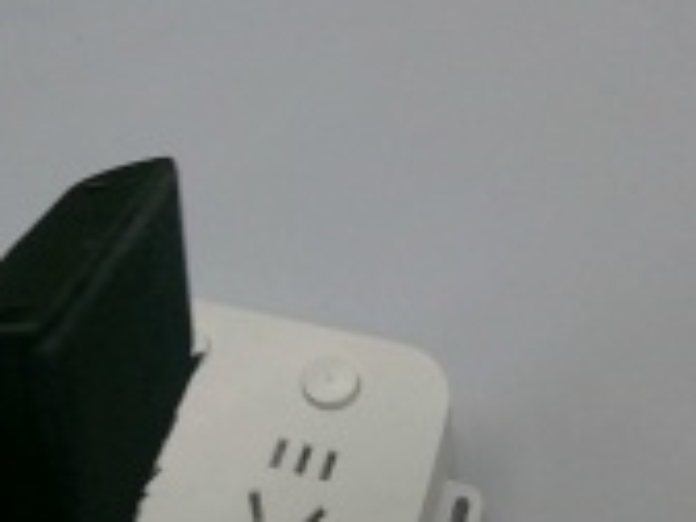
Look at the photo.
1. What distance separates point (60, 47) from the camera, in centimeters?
39.1
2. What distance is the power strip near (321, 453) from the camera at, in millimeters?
224
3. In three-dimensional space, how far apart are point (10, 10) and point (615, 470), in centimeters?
32.8
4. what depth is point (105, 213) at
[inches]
3.9
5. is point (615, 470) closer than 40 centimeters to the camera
yes
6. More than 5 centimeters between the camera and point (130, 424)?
yes
